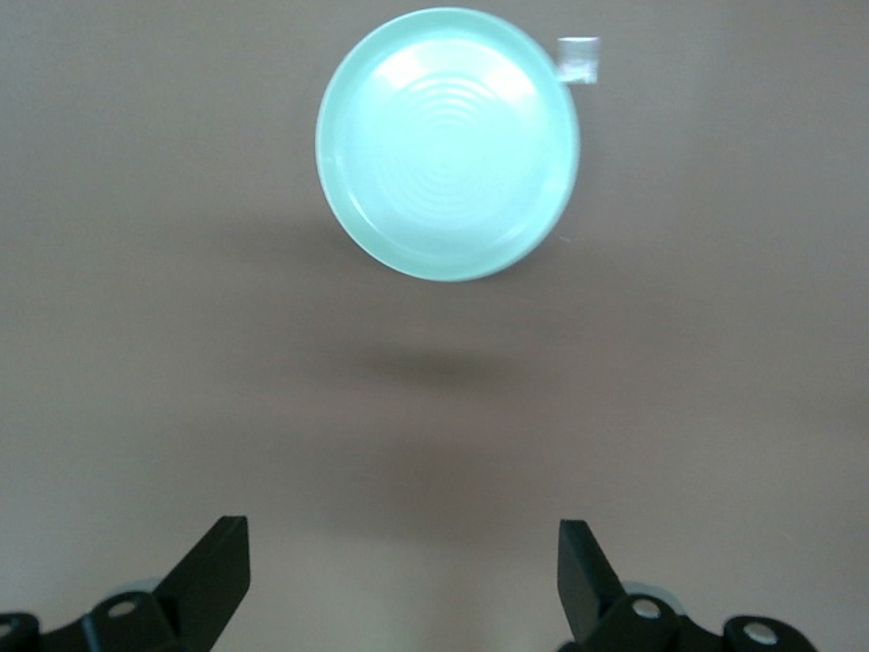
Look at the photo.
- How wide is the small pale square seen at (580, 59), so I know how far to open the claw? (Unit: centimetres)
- 2.8 cm.
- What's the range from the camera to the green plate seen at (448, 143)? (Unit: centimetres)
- 38.3 cm.
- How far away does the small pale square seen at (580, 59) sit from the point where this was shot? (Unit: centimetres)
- 36.5 cm.
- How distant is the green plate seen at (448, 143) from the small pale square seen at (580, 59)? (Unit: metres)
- 0.107 m.
